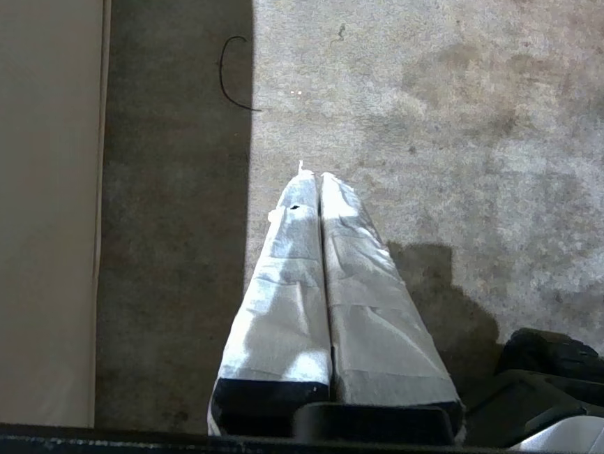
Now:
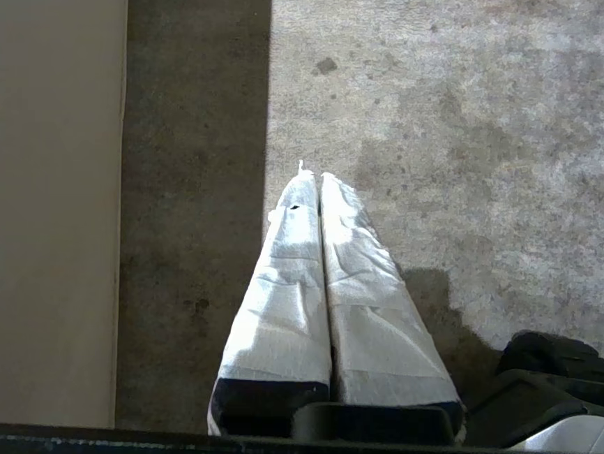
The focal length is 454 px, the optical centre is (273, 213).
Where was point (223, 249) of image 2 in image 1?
[202, 365]
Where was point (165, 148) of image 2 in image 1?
[145, 266]
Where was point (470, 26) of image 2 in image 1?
[448, 148]
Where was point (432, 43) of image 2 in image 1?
[410, 164]
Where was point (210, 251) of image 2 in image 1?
[189, 366]
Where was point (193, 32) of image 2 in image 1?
[173, 152]
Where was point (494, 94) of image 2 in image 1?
[470, 215]
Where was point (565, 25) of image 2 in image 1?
[541, 147]
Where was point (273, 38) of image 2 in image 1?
[253, 159]
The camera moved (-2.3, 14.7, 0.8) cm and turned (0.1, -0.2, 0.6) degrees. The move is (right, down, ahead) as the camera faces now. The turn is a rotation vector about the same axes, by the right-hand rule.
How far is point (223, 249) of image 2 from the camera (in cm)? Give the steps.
In image 1: (202, 365)
Lens distortion: small
With the camera's turn undone = (202, 365) rotated by (-0.1, 0.2, -0.6) degrees = (205, 367)
Parallax in y = 367 − 249 = 118 px
Pixels from centre = 367 − 213 = 154 px
Depth = (focal length × move down − pixels from centre × move ahead) / parallax = (454 × 14.7 − 154 × 0.8) / 118 = (6673.8 − 123.2) / 118 = 6550.6 / 118 = 55.5 cm
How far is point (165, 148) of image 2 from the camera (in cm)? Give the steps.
In image 1: (145, 266)
Lens distortion: small
With the camera's turn undone = (145, 266) rotated by (-0.1, 0.2, -0.6) degrees = (147, 268)
Parallax in y = 268 − 148 = 120 px
Pixels from centre = 268 − 213 = 55 px
Depth = (focal length × move down − pixels from centre × move ahead) / parallax = (454 × 14.7 − 55 × 0.8) / 120 = (6673.8 − 44) / 120 = 6629.8 / 120 = 55.2 cm
